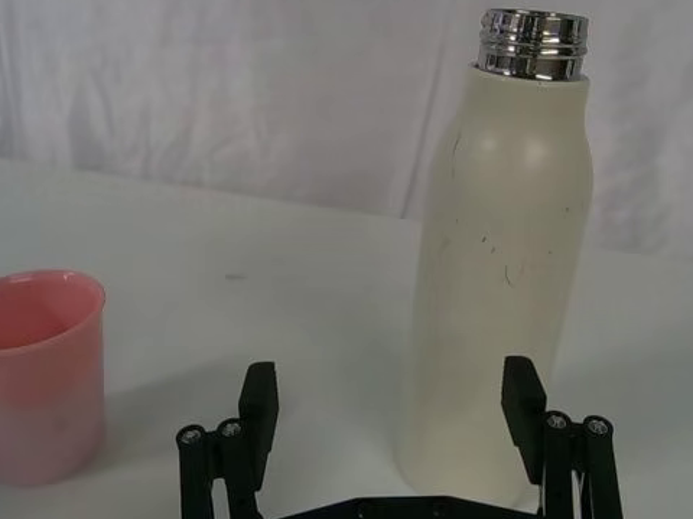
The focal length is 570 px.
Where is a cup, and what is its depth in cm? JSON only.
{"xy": [12, 361], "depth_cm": 23.2}
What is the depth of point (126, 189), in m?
0.61
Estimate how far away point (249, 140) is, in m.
0.67
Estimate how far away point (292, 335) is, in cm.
39.2
